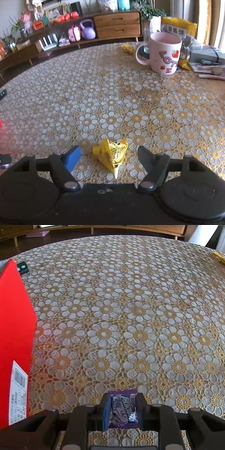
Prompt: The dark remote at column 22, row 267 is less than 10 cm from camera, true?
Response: No

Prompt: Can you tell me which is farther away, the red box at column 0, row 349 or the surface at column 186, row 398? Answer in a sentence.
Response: Measured from the camera, the farther of the red box at column 0, row 349 and the surface at column 186, row 398 is the surface at column 186, row 398.

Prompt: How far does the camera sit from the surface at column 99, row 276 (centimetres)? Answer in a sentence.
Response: The surface at column 99, row 276 is at a depth of 31.2 cm.

